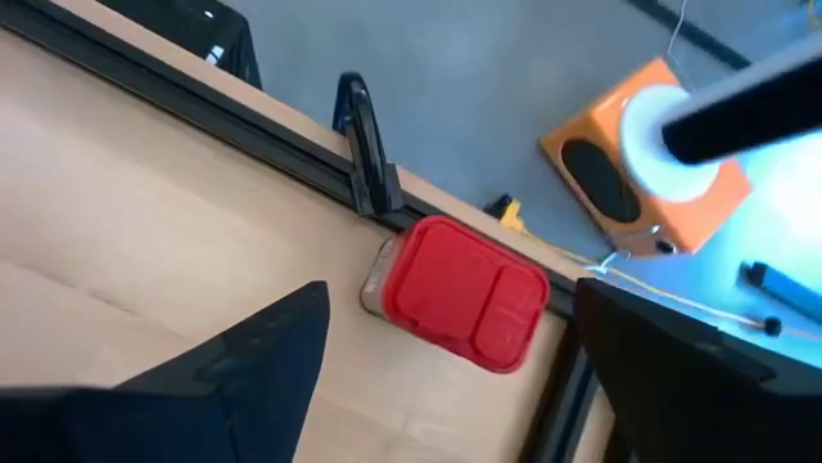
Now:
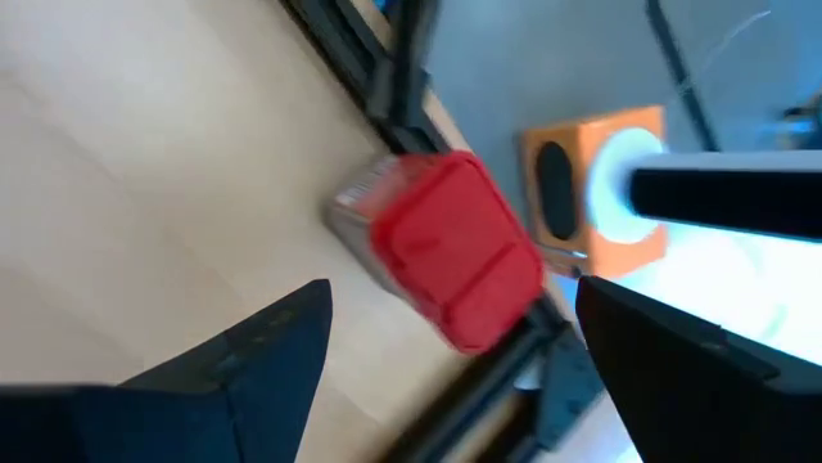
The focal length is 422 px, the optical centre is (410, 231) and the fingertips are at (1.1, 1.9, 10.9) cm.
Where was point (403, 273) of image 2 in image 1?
[420, 329]
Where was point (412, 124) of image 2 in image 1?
[395, 206]
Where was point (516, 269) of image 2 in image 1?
[515, 287]
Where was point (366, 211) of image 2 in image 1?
[380, 292]
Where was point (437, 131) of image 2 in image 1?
[421, 200]
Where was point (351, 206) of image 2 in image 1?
[373, 291]
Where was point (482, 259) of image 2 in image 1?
[483, 291]
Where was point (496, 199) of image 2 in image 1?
[472, 239]
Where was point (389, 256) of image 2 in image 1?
[405, 320]
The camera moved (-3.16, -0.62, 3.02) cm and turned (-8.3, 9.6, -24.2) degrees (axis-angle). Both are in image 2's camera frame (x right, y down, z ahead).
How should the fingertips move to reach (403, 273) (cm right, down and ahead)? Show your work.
In image 1: (420, 329)
Lens distortion: small
Corrected for the turn = (420, 329) rotated by (8.3, -9.6, 24.2) degrees = (323, 250)
Disparity in x = 323 − 403 = -80 px
Pixels from centre = 323 − 410 = -87 px
Depth = (focal length × move right − pixels from centre × move ahead) ÷ disparity = (422 × (-3.16) − (-87) × 3.02) ÷ (-80) = (-1333.52 − (-262.74)) ÷ (-80) = -1070.78 ÷ (-80) = 13.4 cm
Right of the camera = (x − centre x) × depth ÷ focal length = (403 − 410) × 13.4 ÷ 422 = -0.2 cm
Down from the camera = (y − centre y) × depth ÷ focal length = (273 − 231) × 13.4 ÷ 422 = 1.3 cm
From the fingertips = (right, down, depth) − fingertips = (-0.2, 1.3, 13.4) − (1.1, 1.9, 10.9) = (-1.3, -0.6, 2.5) cm
Between the fingers? no
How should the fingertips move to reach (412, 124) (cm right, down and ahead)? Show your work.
In image 1: (395, 206)
Lens distortion: small
Corrected for the turn = (395, 206) rotated by (8.3, -9.6, 24.2) degrees = (349, 125)
Disparity in x = 349 − 412 = -63 px
Pixels from centre = 349 − 410 = -61 px
Depth = (focal length × move right − pixels from centre × move ahead) ÷ disparity = (422 × (-3.16) − (-61) × 3.02) ÷ (-63) = (-1333.52 − (-184.22)) ÷ (-63) = -1149.3 ÷ (-63) = 18.2 cm
Right of the camera = (x − centre x) × depth ÷ focal length = (412 − 410) × 18.2 ÷ 422 = 0.1 cm
Down from the camera = (y − centre y) × depth ÷ focal length = (124 − 231) × 18.2 ÷ 422 = -4.6 cm
From the fingertips = (right, down, depth) − fingertips = (0.1, -4.6, 18.2) − (1.1, 1.9, 10.9) = (-1.0, -6.5, 7.3) cm
Between the fingers? no
